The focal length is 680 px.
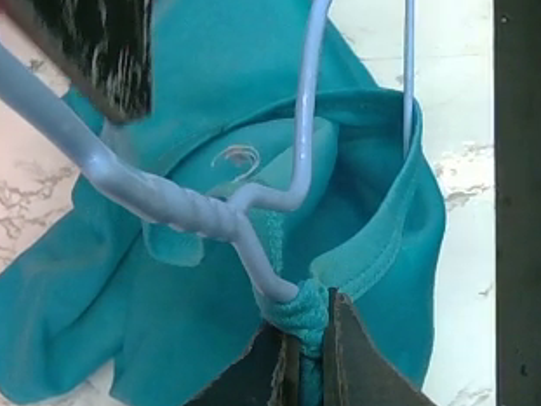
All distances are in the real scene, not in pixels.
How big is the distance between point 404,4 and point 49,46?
250 mm

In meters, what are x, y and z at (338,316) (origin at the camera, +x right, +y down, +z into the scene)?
(0.013, 0.021, 0.128)

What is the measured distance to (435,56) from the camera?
363 millimetres

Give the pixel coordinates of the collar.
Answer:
(364, 241)

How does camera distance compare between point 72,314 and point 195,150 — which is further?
point 72,314

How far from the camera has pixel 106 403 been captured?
373 mm

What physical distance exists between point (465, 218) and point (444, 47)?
0.307 feet

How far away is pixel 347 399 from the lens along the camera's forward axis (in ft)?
0.29

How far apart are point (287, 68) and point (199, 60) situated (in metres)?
0.04

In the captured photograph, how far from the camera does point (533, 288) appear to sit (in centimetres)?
33.1

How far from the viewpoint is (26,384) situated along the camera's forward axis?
1.188 ft

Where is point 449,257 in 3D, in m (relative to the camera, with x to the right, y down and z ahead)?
(0.091, 0.028, 0.341)

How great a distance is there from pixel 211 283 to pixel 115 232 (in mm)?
54

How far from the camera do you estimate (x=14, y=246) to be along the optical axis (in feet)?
1.33

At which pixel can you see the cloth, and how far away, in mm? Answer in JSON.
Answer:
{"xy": [305, 321], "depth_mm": 124}

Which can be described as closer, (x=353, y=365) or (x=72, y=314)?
(x=353, y=365)

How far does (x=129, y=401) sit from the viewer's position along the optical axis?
33.0cm

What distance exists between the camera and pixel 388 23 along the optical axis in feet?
1.23
